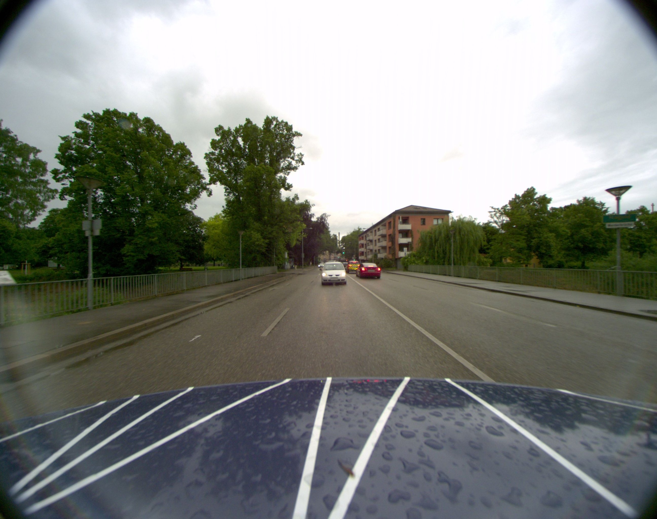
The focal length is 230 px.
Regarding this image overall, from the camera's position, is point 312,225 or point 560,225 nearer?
point 560,225

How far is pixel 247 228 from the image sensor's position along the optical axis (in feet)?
109

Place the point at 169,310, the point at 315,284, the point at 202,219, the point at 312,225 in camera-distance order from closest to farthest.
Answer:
1. the point at 169,310
2. the point at 315,284
3. the point at 202,219
4. the point at 312,225

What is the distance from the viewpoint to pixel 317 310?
7.93 metres

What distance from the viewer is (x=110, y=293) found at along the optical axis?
808 centimetres

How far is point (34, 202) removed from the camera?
4128 centimetres

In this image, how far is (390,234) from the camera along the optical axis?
5182 centimetres

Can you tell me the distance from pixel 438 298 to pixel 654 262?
33.6 m

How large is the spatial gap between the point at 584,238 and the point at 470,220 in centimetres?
2070

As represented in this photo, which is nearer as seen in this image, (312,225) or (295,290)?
(295,290)

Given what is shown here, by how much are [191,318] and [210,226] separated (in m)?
43.0

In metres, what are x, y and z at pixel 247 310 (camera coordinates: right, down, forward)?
(-2.89, 1.72, 8.14)

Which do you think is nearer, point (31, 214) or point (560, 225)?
point (560, 225)

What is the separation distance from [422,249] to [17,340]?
36795 millimetres

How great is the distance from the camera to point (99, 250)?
2875 centimetres

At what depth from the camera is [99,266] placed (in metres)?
27.3

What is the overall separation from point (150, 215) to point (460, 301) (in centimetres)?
3360

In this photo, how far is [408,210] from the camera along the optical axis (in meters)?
46.8

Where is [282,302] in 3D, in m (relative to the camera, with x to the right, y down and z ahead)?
(-1.96, 1.68, 9.57)

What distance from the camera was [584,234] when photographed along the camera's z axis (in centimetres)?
3617

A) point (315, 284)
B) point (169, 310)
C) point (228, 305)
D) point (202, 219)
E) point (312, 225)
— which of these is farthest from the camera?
point (312, 225)

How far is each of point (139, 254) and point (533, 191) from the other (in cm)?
5628

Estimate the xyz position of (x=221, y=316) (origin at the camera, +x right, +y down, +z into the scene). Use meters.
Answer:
(-3.45, 1.74, 7.37)
